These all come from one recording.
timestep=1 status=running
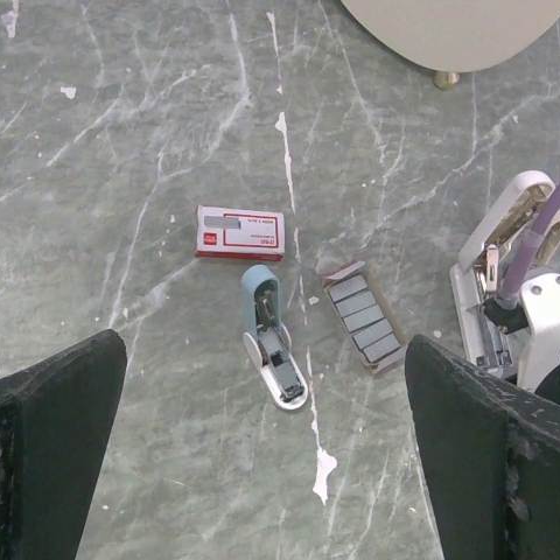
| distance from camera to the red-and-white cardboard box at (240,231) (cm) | 39.1 |
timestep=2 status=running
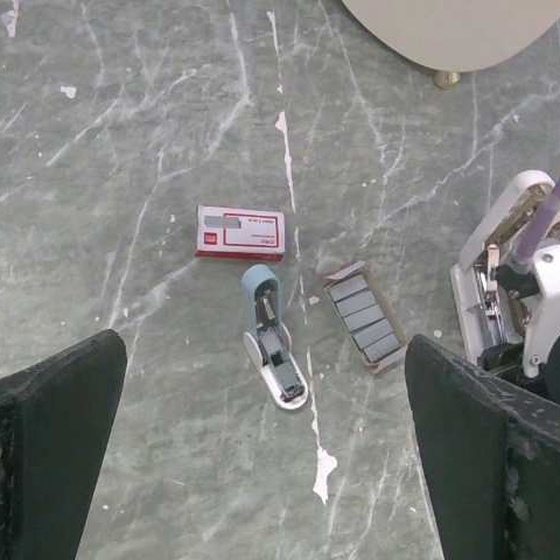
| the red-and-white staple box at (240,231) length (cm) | 6.7 |
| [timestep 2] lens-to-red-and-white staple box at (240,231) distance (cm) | 39.1 |
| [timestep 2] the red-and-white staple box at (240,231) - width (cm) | 3.9 |
